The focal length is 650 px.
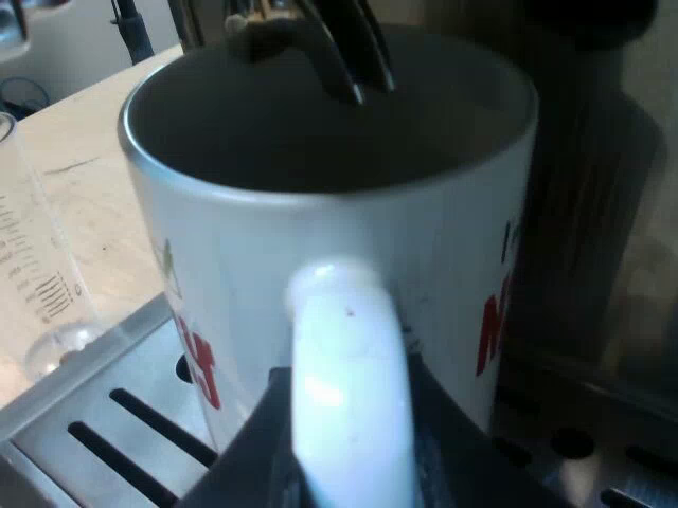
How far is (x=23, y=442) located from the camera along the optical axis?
19.4 centimetres

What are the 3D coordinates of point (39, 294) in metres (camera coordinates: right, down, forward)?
(-0.134, 0.013, 0.283)

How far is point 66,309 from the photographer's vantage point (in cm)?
29.0

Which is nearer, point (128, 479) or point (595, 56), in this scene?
point (595, 56)

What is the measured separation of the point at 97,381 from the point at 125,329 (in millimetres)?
24

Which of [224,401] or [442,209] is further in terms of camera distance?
[224,401]

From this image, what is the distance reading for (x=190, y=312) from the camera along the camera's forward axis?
5.30 inches

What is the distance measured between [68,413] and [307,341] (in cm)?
13.4

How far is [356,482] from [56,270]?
235 millimetres

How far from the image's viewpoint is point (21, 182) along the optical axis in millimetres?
255

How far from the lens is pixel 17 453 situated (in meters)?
0.191

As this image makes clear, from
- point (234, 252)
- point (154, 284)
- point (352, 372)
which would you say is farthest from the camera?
point (154, 284)

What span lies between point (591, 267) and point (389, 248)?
7.5 cm

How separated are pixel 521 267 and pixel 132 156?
109mm

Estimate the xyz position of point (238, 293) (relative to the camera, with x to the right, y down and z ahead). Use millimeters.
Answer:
(-21, 5, 121)

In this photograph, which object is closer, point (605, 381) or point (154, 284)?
point (605, 381)

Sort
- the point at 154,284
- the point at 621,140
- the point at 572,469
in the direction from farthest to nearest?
the point at 154,284
the point at 572,469
the point at 621,140

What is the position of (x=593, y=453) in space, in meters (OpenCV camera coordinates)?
(0.062, 0.047, 0.165)

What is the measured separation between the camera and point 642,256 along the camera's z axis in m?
0.157

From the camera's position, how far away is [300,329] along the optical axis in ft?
0.331

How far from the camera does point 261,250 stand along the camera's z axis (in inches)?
4.47

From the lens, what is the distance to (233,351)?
0.132 metres

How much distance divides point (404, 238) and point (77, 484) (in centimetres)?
12.4
